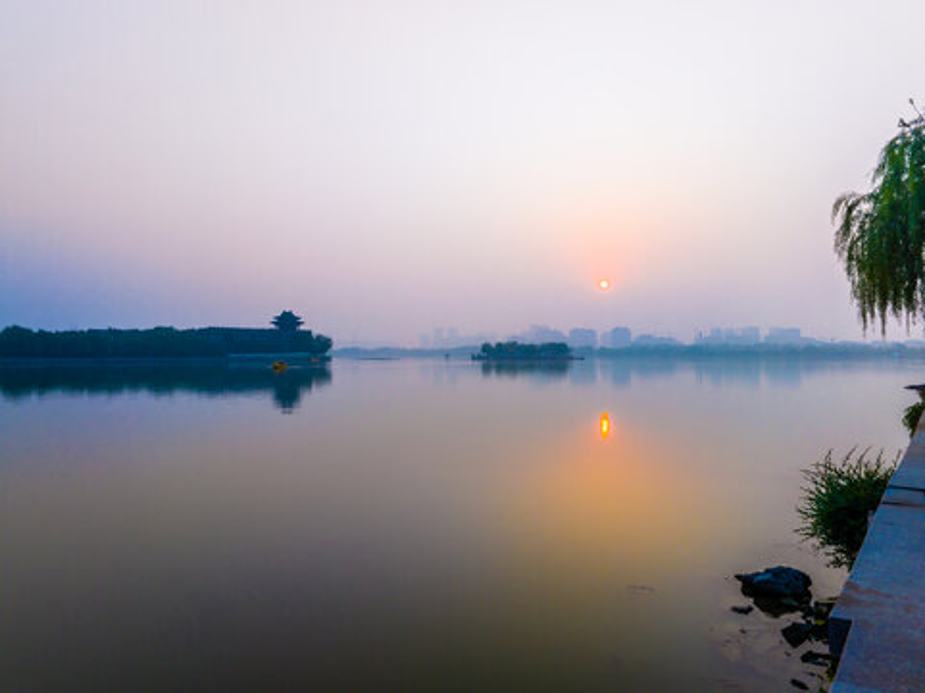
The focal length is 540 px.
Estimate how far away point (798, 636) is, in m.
6.11
